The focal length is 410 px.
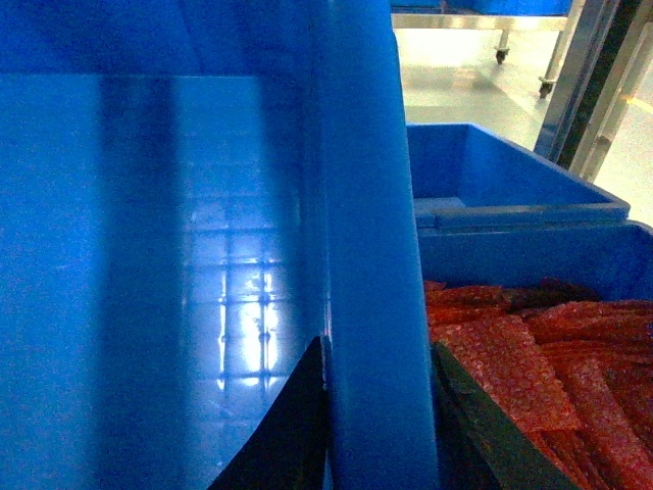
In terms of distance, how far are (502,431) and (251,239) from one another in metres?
0.183

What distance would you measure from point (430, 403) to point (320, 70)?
72mm

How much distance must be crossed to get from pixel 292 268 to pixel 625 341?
340 millimetres

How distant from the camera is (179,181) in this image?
23.8cm

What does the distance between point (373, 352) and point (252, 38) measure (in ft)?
0.733

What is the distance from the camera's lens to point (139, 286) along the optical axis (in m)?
0.220

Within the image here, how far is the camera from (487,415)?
0.238ft

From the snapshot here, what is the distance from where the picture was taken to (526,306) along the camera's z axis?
430 millimetres

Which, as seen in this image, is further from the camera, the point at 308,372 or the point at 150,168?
the point at 150,168

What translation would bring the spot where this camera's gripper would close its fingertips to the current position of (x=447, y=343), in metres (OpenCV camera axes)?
(0.094, 0.060, 0.269)

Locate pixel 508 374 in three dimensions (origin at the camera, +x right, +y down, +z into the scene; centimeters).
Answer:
(14.8, 10.3, 34.4)

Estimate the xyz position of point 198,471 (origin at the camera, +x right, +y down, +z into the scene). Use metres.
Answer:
(-0.064, 0.104, 0.191)

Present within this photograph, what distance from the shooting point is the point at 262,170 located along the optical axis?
0.243 m

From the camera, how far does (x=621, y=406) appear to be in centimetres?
32.6

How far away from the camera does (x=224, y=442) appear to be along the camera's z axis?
19.6 centimetres

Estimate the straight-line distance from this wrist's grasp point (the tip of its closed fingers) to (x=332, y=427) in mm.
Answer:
31

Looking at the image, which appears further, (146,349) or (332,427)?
(146,349)

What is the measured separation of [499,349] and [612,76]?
0.519m

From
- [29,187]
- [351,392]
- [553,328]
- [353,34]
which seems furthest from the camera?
[553,328]

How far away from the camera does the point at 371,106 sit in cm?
8.7

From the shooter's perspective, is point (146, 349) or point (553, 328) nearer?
point (146, 349)

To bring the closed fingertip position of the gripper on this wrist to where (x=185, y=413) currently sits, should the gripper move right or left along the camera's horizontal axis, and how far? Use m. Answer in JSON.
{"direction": "left", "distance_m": 0.082}

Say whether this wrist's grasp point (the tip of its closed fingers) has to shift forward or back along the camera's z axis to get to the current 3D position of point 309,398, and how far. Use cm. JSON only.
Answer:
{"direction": "back", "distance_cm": 2.8}

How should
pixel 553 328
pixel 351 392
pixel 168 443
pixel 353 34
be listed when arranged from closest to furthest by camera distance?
pixel 351 392 < pixel 353 34 < pixel 168 443 < pixel 553 328

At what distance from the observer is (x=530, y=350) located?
0.362m

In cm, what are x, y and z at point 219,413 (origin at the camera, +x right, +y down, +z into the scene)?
(-5.6, 8.0, 20.0)
